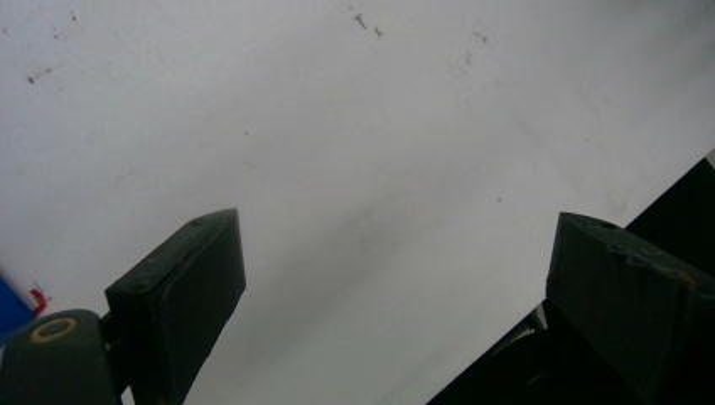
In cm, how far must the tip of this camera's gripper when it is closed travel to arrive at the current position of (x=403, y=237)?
6.2

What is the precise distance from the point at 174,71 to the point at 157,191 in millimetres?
53

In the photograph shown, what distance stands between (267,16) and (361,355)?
16.2 centimetres

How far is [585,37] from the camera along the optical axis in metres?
0.19

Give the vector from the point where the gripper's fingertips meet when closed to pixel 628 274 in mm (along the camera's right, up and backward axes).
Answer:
(41, -6, 45)

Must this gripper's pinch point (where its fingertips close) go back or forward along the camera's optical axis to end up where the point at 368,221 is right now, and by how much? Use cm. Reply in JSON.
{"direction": "forward", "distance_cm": 5.8}

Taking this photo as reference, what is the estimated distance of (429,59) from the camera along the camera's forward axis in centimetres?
17.6

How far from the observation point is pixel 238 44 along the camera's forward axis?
0.540 feet

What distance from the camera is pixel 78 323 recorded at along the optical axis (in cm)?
5.9

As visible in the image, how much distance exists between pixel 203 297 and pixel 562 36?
8.04 inches

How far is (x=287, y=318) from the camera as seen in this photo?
166mm

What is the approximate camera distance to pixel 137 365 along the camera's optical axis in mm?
62

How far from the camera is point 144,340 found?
60mm

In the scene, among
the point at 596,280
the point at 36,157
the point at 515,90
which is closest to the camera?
the point at 596,280

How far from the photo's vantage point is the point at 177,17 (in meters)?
0.16

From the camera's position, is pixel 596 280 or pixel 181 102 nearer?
pixel 596 280

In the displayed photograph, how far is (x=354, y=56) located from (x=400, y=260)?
0.10 metres

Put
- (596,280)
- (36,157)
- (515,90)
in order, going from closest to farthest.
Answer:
1. (596,280)
2. (36,157)
3. (515,90)

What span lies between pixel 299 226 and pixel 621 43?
0.627 ft

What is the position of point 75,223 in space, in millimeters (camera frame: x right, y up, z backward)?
(-121, -9, -155)

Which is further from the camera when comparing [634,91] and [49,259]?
[634,91]

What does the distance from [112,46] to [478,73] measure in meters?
0.17

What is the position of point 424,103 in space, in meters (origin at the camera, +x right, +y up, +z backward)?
(0.032, 0.048, -0.176)

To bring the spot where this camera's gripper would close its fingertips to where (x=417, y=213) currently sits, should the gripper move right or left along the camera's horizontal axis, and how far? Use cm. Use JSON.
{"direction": "right", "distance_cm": 1.9}

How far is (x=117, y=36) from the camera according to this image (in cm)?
15.8

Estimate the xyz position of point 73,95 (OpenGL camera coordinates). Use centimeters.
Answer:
(-12.2, 4.6, -15.5)

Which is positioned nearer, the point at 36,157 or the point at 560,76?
the point at 36,157
